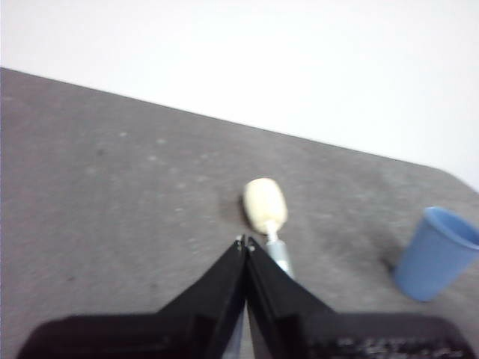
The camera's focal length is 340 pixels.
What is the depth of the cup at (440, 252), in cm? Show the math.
Actual size ≈ 12.6 cm
Edges: (415, 299), (461, 217)
Size in the image = sqrt((461 - 415)^2 + (299 - 217)^2) = 94 px
Depth = focal length * actual size / size in the image = 340 * 12.6 / 94 = 45.6 cm
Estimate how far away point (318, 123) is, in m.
0.873
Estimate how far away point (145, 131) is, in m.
0.619
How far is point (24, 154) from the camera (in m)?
0.438
